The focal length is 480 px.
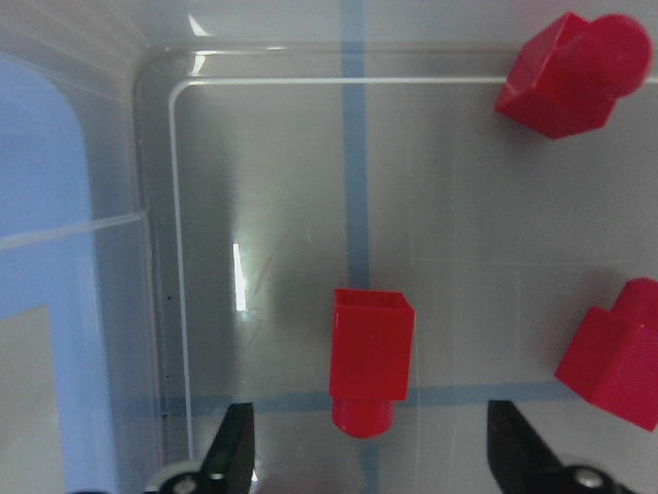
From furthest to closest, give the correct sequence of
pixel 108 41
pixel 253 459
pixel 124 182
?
pixel 124 182 → pixel 108 41 → pixel 253 459

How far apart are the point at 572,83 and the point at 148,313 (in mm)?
201

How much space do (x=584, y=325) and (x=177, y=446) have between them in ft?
0.676

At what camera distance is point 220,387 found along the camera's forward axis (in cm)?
23.3

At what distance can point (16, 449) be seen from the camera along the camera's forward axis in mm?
127

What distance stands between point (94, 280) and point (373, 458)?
0.515ft

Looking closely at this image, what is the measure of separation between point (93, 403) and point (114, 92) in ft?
0.407

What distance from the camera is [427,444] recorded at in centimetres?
23.8

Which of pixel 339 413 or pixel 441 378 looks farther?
pixel 441 378

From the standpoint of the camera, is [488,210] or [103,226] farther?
[488,210]

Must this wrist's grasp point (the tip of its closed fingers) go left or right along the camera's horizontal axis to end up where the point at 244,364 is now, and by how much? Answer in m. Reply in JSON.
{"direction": "left", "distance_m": 0.055}

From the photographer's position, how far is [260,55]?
210mm

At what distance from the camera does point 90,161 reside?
0.600 feet

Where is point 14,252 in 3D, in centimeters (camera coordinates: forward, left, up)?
(13.8, 9.3, -0.2)

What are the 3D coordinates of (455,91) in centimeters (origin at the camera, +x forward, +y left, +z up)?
(21.4, -5.5, 7.0)

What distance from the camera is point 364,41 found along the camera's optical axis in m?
0.203

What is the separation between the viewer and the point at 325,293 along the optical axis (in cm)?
22.7

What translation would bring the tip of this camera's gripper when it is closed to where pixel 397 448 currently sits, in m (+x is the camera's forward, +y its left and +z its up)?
(0.078, -0.020, -0.043)

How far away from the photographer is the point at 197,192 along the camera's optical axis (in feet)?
0.720

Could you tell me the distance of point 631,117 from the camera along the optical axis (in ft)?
0.712

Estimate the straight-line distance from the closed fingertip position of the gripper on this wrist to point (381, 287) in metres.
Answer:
0.078

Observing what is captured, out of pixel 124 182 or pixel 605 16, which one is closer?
pixel 605 16

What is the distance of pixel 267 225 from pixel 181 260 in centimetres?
4.4

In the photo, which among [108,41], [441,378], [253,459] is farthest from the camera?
[441,378]

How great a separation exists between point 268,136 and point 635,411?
197 millimetres

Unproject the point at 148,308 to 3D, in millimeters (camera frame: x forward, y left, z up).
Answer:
(221, 86, -29)

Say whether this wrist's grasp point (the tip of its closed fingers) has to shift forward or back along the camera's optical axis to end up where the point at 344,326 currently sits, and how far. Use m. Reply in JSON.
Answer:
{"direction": "forward", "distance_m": 0.026}
